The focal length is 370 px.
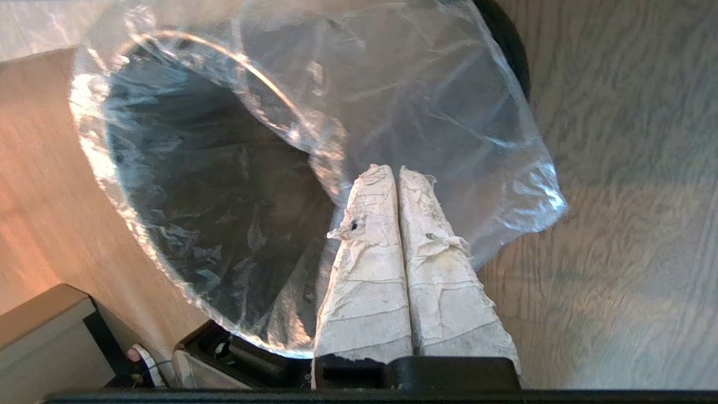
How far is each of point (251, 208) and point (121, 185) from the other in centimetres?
10.1

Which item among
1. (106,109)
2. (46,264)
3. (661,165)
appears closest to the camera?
(106,109)

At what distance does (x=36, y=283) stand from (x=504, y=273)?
2200 millimetres

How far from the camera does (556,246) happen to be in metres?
0.428

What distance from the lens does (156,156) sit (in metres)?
0.251

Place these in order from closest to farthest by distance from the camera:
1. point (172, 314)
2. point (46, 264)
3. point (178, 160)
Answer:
point (178, 160) < point (172, 314) < point (46, 264)

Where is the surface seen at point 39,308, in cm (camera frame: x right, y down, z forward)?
(-126.5, 42.2, 147.2)

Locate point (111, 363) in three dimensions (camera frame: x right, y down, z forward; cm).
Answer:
(-104.8, 68.6, 157.0)

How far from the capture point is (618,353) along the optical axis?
457 millimetres

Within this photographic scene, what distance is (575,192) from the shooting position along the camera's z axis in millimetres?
392

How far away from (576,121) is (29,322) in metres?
1.874

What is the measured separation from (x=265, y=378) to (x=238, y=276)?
235 millimetres

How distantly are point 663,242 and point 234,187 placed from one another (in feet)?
1.384

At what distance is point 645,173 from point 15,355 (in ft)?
6.166

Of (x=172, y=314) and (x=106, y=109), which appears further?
(x=172, y=314)

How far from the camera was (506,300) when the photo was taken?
0.493m

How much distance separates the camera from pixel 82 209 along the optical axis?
3.702 feet

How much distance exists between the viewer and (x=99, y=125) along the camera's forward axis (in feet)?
0.686

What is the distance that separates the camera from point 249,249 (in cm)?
30.3

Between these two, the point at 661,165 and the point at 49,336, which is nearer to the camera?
the point at 661,165

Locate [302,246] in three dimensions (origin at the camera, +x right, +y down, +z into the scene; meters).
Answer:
(-0.049, 0.038, 0.320)

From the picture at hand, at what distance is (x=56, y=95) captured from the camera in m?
0.878
